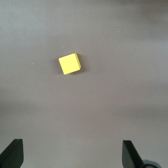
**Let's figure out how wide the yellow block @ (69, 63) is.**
Approx. 2.1 inches.

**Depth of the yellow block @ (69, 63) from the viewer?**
Approx. 18.8 inches.

